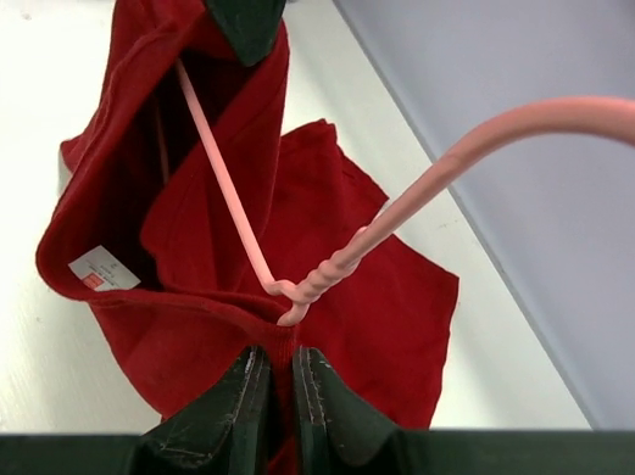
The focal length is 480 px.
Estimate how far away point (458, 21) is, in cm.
57.5
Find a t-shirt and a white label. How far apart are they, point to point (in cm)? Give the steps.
T-shirt: pixel (383, 294), depth ≈ 49.9 cm
White label: pixel (104, 269), depth ≈ 21.2 cm
Offset across the image ≈ 18.5 cm
Depth offset = 49.9 - 21.2 = 28.7 cm
Total distance = √(offset across the image² + depth offset²) = √(18.5² + 28.7²) = 34.1 cm
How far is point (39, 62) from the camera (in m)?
0.444
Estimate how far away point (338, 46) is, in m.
0.643
